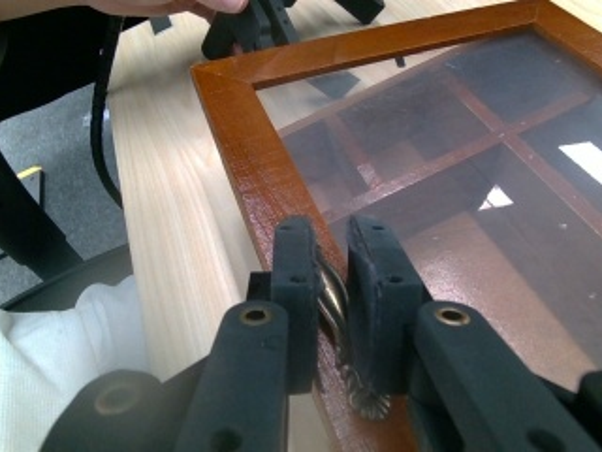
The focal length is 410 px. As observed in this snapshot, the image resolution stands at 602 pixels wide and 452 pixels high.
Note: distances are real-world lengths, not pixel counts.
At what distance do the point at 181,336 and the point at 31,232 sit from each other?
1.026 feet

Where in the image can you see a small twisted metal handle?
(333,304)

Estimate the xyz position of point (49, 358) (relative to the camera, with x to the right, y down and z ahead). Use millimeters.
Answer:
(-195, 103, 312)

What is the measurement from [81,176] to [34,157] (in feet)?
0.972

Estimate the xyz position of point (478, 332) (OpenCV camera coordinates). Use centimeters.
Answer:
(3.0, 1.8, 6.9)

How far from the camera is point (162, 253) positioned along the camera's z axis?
272 mm

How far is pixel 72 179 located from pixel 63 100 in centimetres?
50.0

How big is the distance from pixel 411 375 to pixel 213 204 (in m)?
0.224

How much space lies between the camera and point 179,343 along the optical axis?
0.773 ft

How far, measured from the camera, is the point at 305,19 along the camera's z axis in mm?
376

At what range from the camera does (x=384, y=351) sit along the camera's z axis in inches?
3.25

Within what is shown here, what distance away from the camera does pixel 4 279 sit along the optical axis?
4.135 feet

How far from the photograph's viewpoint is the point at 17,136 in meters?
1.650

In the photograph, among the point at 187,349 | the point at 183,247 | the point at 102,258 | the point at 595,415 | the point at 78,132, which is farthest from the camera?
the point at 78,132

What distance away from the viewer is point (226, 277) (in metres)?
0.251

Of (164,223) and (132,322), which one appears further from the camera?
(132,322)

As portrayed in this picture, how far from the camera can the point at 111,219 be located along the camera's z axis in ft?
4.205

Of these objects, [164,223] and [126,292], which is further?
[126,292]
